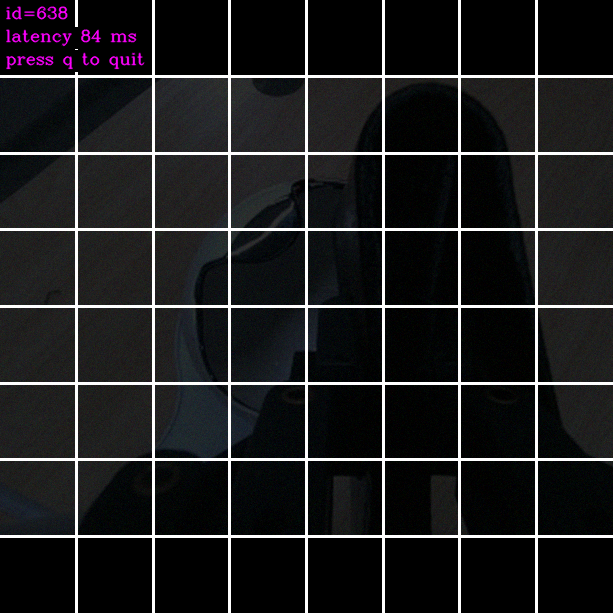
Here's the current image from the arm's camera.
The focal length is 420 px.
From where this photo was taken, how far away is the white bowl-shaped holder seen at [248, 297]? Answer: 0.251 m
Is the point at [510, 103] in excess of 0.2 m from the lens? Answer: Yes
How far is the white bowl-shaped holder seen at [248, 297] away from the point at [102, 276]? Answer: 0.137 m
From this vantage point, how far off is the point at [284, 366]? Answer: 0.270 m
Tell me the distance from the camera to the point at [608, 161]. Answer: 0.329 m
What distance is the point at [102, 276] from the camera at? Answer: 0.320 m
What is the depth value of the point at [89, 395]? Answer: 0.288 m
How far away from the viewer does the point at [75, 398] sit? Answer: 0.288 m
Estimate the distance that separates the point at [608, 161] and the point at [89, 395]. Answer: 0.439 m
